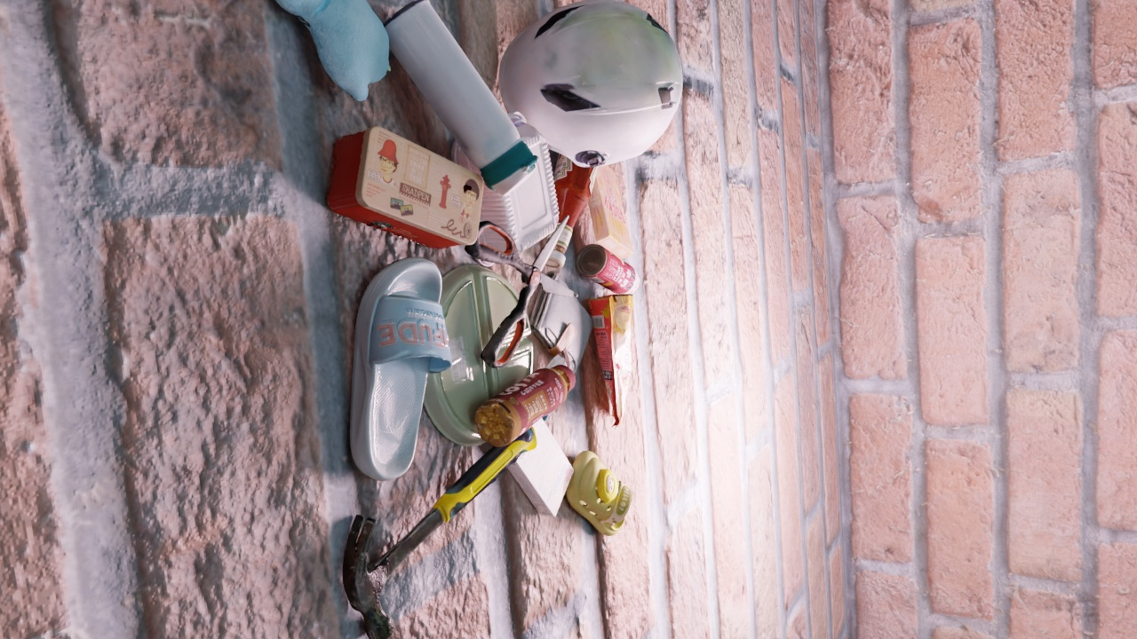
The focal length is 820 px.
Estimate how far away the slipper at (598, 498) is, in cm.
126.6
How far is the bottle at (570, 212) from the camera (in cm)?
119.5
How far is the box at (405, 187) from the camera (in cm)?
88.4
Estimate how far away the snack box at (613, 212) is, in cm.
127.9
